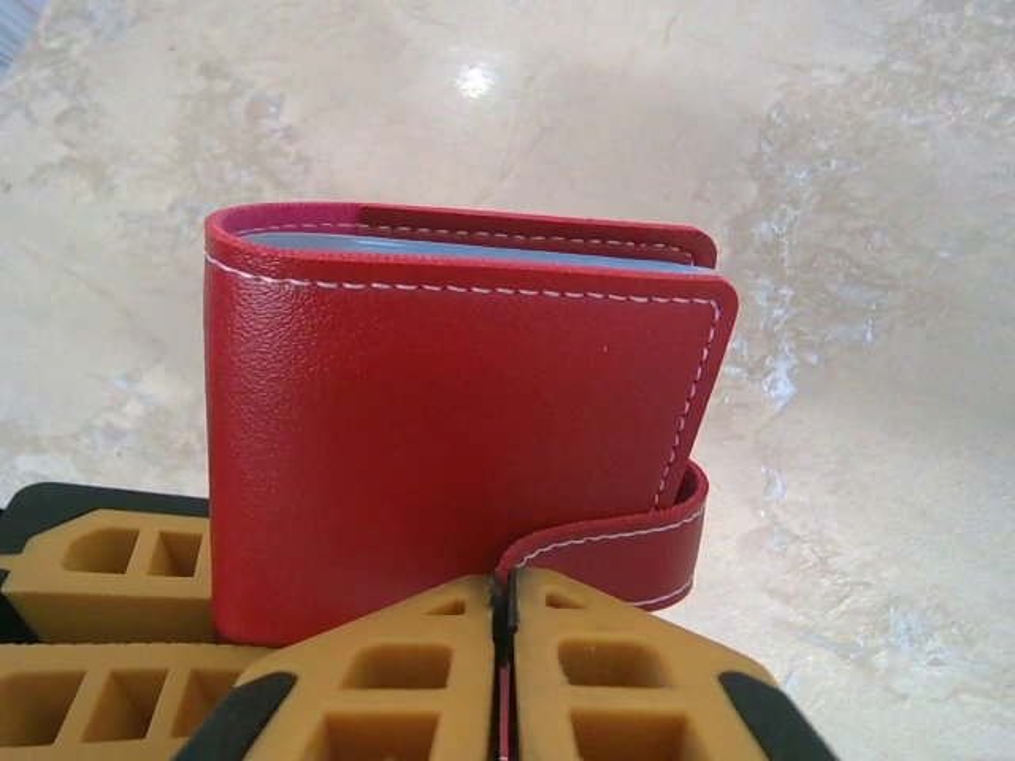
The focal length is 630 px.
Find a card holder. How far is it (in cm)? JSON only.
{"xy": [432, 419], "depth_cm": 8.2}
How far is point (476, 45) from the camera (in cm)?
34.7
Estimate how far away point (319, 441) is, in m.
0.082
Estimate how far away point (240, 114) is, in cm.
37.6
